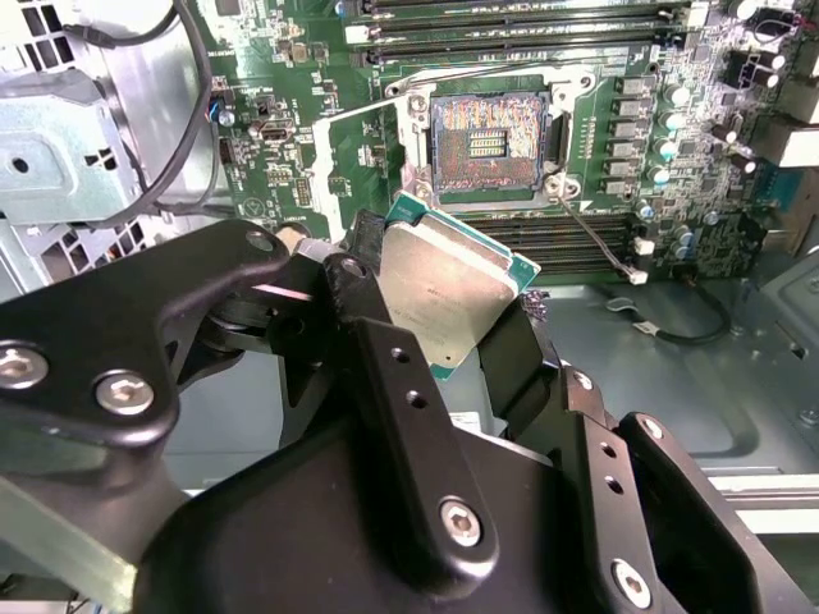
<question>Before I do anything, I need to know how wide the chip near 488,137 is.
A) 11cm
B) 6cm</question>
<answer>B</answer>
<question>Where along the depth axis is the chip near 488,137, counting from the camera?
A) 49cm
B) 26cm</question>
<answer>B</answer>
